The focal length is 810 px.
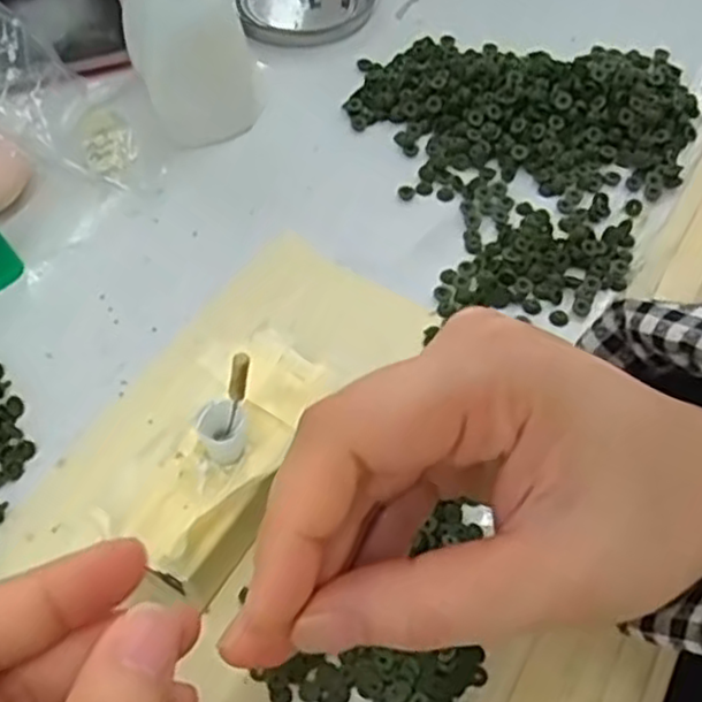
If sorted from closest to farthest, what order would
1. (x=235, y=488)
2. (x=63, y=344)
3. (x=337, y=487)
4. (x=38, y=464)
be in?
(x=337, y=487) → (x=235, y=488) → (x=38, y=464) → (x=63, y=344)

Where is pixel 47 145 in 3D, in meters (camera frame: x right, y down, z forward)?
(-0.123, -0.084, 0.333)

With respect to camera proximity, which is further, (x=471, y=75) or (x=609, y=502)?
(x=471, y=75)

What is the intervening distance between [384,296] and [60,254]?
5.14 inches

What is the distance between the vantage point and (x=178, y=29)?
1.039ft

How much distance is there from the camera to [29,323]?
0.997 feet

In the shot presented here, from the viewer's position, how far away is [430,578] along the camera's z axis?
172 millimetres

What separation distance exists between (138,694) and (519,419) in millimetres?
95

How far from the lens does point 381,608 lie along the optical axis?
172mm

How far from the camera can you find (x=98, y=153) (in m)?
0.347

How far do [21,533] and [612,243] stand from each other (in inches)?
9.64

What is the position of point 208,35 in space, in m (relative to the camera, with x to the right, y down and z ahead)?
(-0.056, -0.124, 0.321)

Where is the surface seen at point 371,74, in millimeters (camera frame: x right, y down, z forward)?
(10, -131, 387)

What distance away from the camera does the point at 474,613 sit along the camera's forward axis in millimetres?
171

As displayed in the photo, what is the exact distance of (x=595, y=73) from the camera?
0.365 m

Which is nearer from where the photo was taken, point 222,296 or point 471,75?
point 222,296

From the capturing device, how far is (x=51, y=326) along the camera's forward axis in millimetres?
304

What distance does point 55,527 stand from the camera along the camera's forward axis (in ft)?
0.847

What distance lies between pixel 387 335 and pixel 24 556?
0.145 metres

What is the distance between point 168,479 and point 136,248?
0.125m

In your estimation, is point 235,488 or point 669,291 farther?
point 669,291

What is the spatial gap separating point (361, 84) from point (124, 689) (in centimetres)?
29.5

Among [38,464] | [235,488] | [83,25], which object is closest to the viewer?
[235,488]
